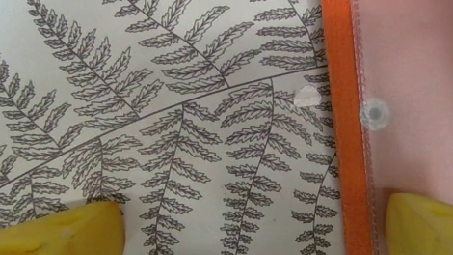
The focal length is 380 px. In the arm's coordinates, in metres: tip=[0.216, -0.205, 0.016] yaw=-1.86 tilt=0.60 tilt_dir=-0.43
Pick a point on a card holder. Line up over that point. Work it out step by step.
Card holder: at (437, 4)
Spot straight below the gripper: (251, 212)
Gap right in the picture ≈ 0.050 m
Gap up in the picture ≈ 0.053 m
Picture right, in the arm's axes = (cos(yaw), sin(yaw)) = (cos(-1.86), sin(-1.86)) = (-0.285, -0.958)
Picture up, in the arm's axes = (-sin(yaw), cos(yaw)) = (0.958, -0.285)
Move = gap right × picture right + gap up × picture up = 0.050 × (-0.285, -0.958) + 0.053 × (0.958, -0.285) = (0.037, -0.063) m
Target = tip + move = (0.216, -0.205) + (0.037, -0.063) = (0.253, -0.268) m
Length of the move = √(0.037² + (-0.063)²) = 0.073 m
Lined up already (within 0.02 m)? 0.073 ≥ 0.02, so no
